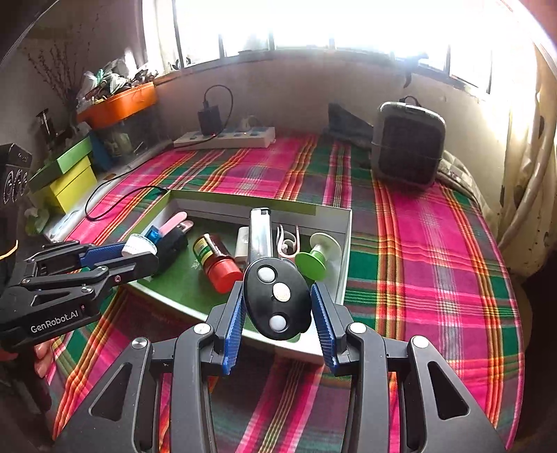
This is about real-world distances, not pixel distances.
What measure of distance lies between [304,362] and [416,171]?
306mm

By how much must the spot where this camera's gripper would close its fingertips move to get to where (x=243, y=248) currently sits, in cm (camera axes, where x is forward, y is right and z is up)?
(7.5, -3.3, 2.3)

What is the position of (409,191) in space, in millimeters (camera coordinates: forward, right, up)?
(297, 215, 68)

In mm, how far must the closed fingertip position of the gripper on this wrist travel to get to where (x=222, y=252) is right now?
84

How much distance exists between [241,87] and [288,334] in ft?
1.811

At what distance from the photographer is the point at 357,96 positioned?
0.386 meters

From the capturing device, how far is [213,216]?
0.276m

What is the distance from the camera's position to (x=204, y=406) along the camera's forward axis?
1.76 inches

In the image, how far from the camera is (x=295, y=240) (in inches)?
8.42

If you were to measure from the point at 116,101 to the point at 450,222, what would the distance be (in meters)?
0.764

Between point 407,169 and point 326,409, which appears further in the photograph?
point 407,169

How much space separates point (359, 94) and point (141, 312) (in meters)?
0.549

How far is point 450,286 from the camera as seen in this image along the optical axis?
0.172 m

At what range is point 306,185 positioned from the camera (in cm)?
31.4

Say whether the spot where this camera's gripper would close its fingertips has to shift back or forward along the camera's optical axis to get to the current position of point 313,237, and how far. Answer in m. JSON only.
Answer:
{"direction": "forward", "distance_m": 0.070}

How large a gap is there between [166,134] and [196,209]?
1.641ft

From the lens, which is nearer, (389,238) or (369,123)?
(389,238)

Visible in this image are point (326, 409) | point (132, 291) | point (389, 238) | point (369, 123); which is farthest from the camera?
point (369, 123)

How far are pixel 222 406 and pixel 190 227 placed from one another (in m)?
0.204

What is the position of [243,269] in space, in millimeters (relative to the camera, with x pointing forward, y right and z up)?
(201, -32, -34)

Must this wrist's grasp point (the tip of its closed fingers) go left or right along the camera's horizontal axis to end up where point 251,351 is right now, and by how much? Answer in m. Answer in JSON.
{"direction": "left", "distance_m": 0.022}

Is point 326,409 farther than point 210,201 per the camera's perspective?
No

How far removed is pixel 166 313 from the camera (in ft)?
0.586

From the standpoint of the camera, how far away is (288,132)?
1.625 ft

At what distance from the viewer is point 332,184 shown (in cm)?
31.0

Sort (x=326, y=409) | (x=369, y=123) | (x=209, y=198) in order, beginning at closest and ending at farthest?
(x=326, y=409)
(x=209, y=198)
(x=369, y=123)

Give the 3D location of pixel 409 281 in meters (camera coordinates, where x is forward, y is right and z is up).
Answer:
(0.186, 0.136, -0.049)
